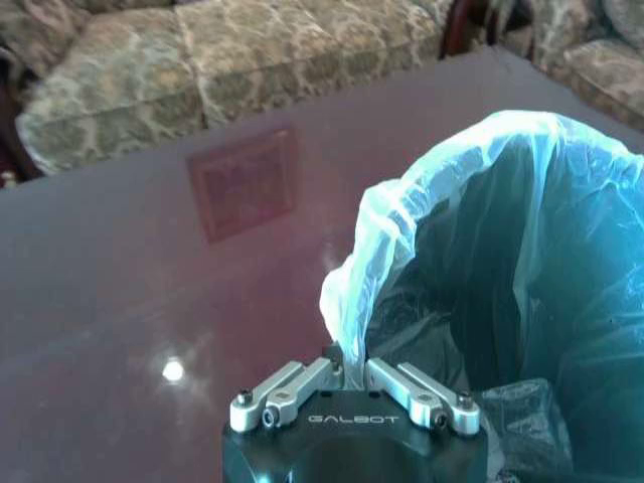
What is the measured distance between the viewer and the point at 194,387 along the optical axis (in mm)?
466

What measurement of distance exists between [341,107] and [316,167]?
9.33 inches

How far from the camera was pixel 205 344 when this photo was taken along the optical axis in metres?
0.504

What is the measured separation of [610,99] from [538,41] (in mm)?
355

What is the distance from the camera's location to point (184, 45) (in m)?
1.226

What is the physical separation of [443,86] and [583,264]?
2.822 ft

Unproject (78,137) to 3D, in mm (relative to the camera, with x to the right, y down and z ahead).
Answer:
(-787, -252, 1035)

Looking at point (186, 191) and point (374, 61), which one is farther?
point (374, 61)

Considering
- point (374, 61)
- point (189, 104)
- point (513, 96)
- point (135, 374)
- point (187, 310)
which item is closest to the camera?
point (135, 374)

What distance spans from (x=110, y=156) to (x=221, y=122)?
0.369 meters

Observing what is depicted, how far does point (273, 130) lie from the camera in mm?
854

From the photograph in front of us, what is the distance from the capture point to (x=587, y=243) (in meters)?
0.249

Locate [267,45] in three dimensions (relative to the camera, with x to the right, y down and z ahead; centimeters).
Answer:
(-22.0, -54.9, 121.4)

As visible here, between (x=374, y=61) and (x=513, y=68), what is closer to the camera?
(x=513, y=68)

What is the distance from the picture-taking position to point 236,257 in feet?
1.991

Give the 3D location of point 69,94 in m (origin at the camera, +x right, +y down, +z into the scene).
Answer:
(-0.800, -0.349, 1.016)

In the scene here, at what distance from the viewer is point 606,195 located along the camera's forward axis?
233 millimetres

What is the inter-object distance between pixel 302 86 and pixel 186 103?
42.4 centimetres

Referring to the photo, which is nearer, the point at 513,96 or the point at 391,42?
the point at 513,96

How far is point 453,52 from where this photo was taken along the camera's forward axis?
1.596 meters

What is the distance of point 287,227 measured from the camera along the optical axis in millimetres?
650

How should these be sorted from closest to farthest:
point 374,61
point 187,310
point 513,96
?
point 187,310 → point 513,96 → point 374,61

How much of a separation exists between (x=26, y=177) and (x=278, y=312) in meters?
1.058
